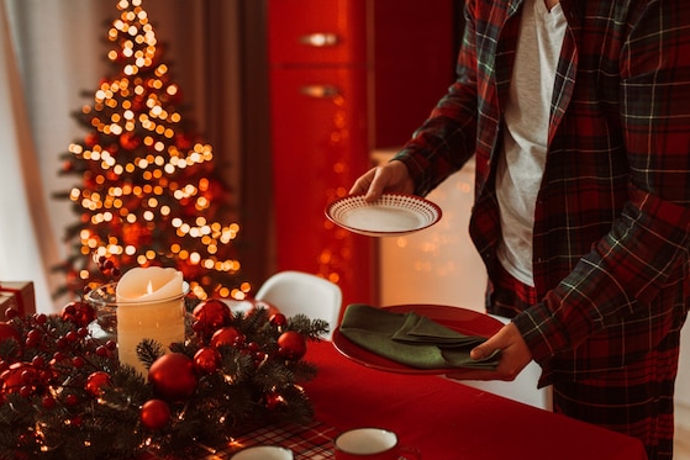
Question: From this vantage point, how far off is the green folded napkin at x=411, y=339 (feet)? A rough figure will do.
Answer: 6ft

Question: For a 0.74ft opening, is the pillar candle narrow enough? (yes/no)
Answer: yes

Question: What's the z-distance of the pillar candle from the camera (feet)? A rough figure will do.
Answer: 6ft

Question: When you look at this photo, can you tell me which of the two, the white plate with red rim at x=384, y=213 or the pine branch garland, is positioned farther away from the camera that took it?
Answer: the white plate with red rim

